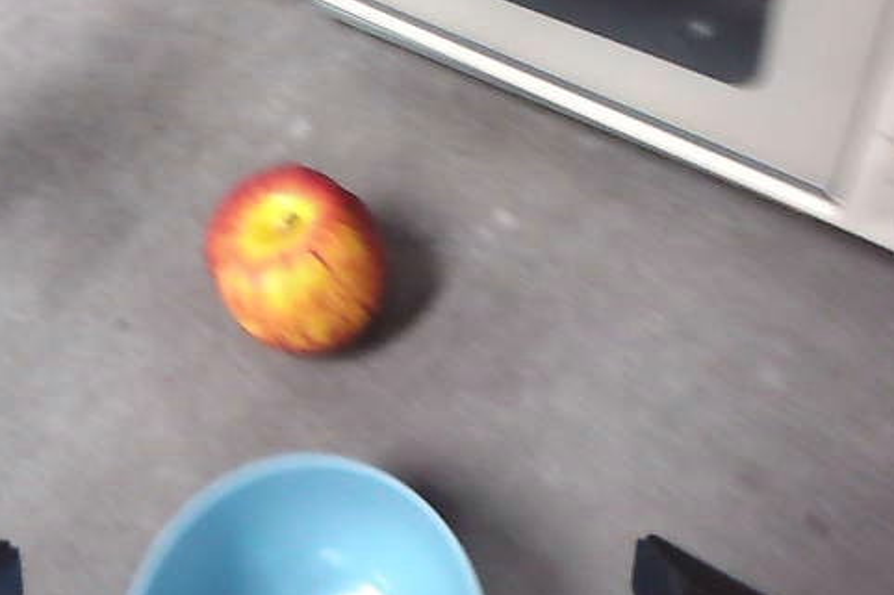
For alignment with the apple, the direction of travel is left.
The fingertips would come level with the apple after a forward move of 21.3 cm.
